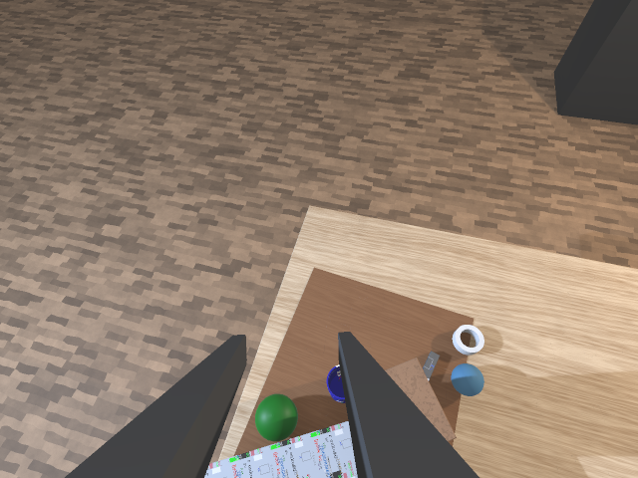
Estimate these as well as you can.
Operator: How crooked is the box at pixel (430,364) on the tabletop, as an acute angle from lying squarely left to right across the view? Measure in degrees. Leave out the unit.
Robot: 58
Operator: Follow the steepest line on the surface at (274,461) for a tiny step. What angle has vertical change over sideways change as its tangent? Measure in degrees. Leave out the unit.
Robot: 0
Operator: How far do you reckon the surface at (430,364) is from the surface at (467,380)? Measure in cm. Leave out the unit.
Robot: 6
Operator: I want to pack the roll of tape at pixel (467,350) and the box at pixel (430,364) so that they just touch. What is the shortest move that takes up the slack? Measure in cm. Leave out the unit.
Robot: 4
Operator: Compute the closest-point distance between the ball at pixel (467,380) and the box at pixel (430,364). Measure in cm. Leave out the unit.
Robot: 3
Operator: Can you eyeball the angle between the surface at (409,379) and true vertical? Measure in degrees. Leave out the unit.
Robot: 90
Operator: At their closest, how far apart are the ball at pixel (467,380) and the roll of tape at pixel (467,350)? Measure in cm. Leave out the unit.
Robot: 2
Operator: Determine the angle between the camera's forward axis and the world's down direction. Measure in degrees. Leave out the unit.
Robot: 31
